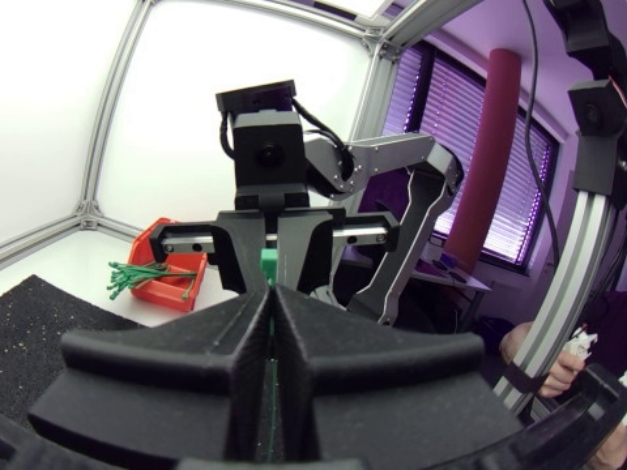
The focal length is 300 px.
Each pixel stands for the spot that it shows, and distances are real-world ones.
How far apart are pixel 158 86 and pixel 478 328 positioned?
3.18 m

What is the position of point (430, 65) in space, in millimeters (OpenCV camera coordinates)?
(1112, -1477, 2214)

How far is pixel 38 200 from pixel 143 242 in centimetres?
32.5

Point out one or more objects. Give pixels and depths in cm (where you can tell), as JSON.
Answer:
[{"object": "tie", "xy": [272, 266]}, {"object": "red box", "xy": [174, 264], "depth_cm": 68.0}]

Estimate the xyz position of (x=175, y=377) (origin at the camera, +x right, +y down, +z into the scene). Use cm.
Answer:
(-1.9, 2.1, 3.5)

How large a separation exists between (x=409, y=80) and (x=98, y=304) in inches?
105.57

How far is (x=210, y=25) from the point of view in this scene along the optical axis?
0.64m

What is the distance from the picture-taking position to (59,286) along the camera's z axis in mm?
410

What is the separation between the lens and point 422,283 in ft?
6.07

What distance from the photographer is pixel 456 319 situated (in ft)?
5.32

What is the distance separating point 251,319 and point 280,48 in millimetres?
822

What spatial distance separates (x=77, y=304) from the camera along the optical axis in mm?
383

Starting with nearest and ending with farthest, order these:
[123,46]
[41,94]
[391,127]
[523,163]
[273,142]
[273,142]
[41,94]
[123,46]
[391,127]
[523,163]

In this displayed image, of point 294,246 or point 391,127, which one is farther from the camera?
point 391,127

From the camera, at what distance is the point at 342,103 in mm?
766

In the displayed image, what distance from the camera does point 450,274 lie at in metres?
1.69

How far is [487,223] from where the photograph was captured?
6.727 feet

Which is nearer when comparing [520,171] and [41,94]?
[41,94]
